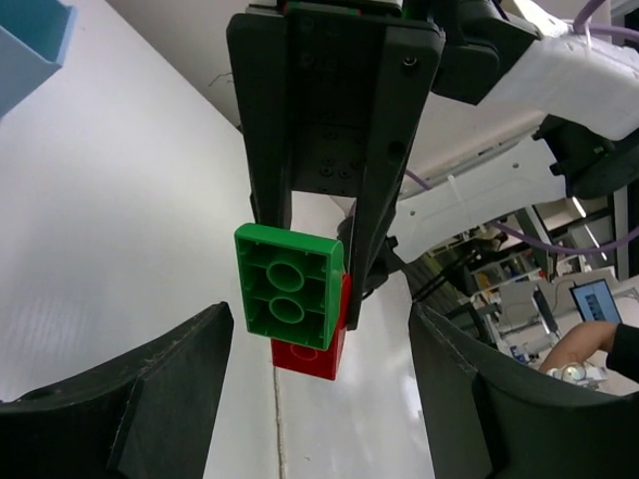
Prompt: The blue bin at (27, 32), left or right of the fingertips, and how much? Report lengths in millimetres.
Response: left 230 millimetres

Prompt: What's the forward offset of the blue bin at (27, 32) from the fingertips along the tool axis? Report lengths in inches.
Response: 10.4 inches

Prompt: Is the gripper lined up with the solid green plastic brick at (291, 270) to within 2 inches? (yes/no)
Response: yes

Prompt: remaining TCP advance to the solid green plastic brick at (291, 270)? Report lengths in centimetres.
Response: 0.8 centimetres

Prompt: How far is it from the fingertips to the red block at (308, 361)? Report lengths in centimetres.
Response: 4.3 centimetres

